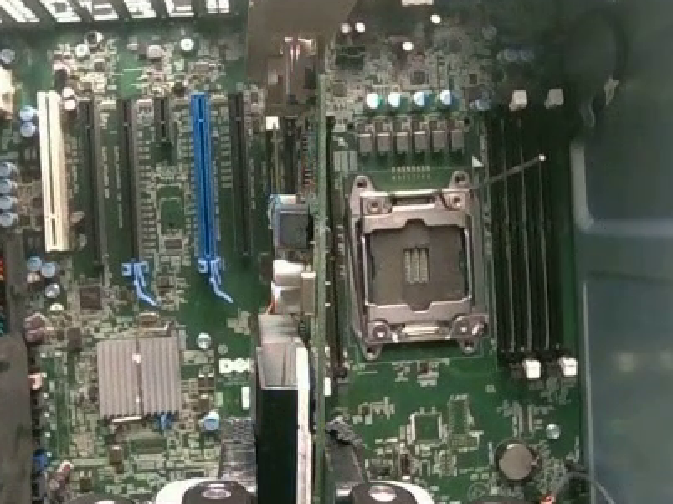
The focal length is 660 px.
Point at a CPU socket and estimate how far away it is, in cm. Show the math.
Location: (416, 250)
Endpoints: (412, 191), (422, 340)
Size in pixels = √((422 − 412)² + (340 − 191)²) = 149 px
Actual size ≈ 8.3 cm
Depth = focal length × actual size ÷ size in pixels = 660 × 8.3 ÷ 149 = 36.8 cm
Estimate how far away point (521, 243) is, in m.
0.371
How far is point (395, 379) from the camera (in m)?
0.371
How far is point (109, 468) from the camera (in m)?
0.368
